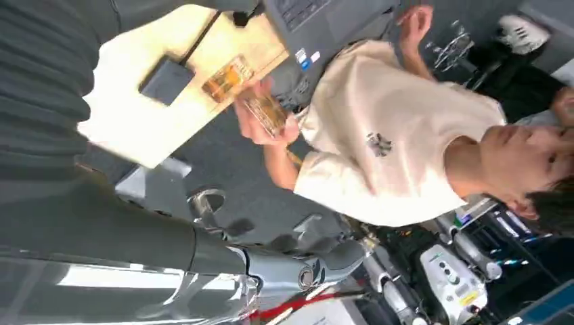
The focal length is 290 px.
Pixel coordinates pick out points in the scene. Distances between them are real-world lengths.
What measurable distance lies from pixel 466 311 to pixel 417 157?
4.220 feet

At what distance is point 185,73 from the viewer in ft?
1.39

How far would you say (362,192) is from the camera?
0.68 metres

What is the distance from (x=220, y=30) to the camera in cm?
41.0

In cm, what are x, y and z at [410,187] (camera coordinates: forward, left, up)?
(63.9, -27.1, -5.0)

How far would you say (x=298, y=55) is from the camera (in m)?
0.51

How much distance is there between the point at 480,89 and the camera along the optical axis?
1.99m

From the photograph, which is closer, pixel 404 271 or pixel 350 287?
pixel 404 271

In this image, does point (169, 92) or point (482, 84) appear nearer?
point (169, 92)

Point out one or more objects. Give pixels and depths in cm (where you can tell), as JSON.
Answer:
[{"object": "card", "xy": [266, 112]}, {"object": "small dark block", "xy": [166, 80], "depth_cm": 41.7}]

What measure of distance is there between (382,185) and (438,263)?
120.4 centimetres

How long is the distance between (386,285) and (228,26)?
162.6 cm

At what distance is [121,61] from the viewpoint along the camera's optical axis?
38.3 cm

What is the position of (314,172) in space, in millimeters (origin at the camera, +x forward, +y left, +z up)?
(677, -64, -20)

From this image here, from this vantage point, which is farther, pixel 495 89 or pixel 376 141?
pixel 495 89

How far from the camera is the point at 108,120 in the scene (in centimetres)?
43.1

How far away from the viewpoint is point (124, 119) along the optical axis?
0.44 meters

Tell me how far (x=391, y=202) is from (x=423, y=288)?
1.22m
